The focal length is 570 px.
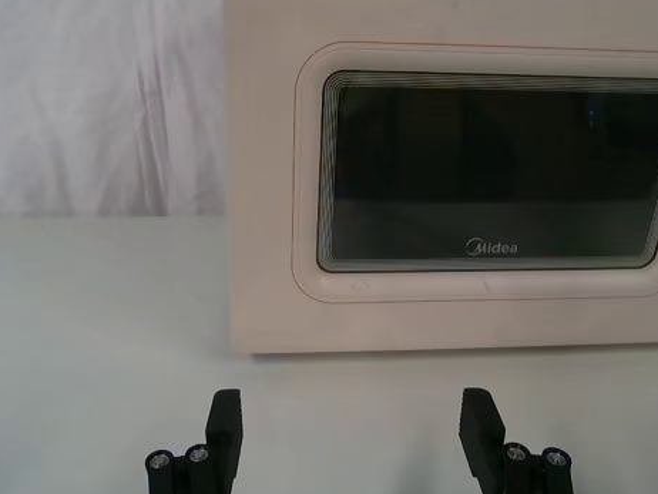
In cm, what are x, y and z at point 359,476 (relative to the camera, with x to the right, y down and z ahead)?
(1.6, 12.3, 31.0)

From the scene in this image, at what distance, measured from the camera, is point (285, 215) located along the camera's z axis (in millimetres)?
330

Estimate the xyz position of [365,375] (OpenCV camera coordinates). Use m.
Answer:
(0.024, 0.086, 0.384)

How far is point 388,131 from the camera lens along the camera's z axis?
32.1 centimetres

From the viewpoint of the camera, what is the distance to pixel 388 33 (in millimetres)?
291

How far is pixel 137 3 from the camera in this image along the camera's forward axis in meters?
0.591

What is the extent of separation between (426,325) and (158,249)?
0.293m

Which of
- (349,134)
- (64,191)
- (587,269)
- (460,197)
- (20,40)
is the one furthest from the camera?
(64,191)

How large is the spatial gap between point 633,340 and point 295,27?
12.48 inches

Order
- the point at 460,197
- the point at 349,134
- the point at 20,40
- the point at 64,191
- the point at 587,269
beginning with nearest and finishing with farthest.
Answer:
the point at 349,134 → the point at 460,197 → the point at 587,269 → the point at 20,40 → the point at 64,191

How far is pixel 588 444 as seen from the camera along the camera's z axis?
334 mm

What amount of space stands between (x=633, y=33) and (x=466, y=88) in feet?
0.316

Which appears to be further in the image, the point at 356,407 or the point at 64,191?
the point at 64,191

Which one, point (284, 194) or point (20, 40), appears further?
point (20, 40)

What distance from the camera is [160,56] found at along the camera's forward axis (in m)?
0.615

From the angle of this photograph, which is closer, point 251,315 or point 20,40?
point 251,315

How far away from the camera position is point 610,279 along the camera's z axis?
0.383m

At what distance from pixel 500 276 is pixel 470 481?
129 mm

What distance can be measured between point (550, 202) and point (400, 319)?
0.121 m

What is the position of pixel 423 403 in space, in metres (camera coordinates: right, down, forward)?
(0.059, 0.098, 0.361)

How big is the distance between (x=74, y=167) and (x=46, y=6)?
179 millimetres

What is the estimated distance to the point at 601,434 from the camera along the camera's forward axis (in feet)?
1.119

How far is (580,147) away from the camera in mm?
341
